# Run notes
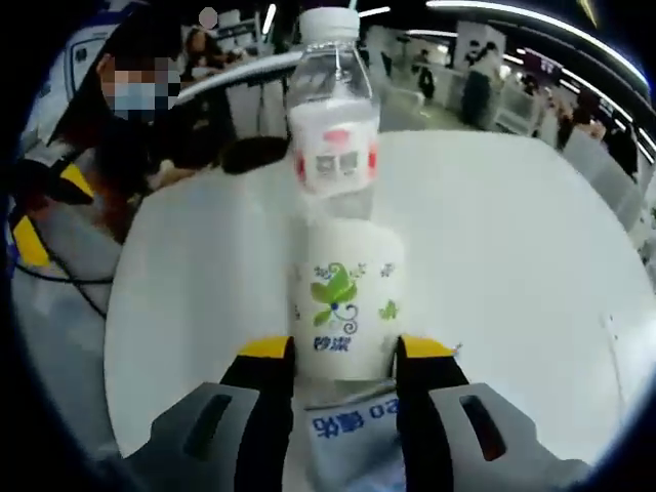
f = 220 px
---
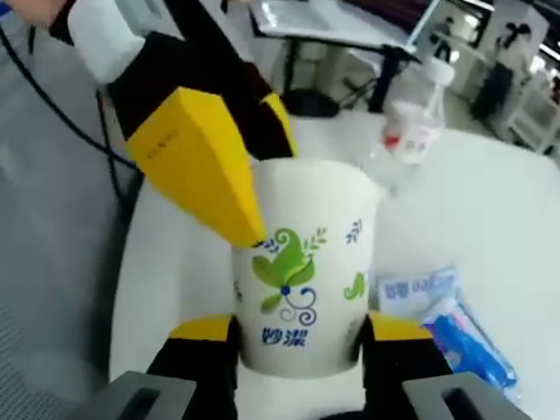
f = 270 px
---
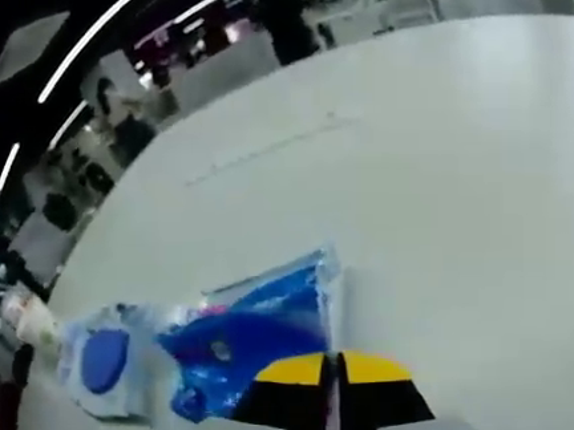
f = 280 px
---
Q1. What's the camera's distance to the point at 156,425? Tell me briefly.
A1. Close to 156 millimetres.

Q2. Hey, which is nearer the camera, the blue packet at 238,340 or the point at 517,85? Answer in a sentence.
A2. The blue packet at 238,340 is the nearer one.

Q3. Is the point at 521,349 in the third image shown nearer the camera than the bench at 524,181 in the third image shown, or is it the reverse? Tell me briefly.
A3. the point at 521,349 in the third image shown

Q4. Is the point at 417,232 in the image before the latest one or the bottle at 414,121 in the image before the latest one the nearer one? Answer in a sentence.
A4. It's the bottle at 414,121 in the image before the latest one.

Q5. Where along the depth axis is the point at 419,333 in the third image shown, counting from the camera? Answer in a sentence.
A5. I'd say 133 millimetres.

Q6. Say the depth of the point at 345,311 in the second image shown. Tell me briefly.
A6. Roughly 91 millimetres from the viewpoint.

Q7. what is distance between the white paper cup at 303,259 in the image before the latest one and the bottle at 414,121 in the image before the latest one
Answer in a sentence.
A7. The distance is about 222 millimetres.

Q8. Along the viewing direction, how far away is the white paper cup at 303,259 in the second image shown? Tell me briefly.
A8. Estimated at 91 millimetres.

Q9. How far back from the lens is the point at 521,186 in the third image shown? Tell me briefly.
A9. 160 millimetres or so.

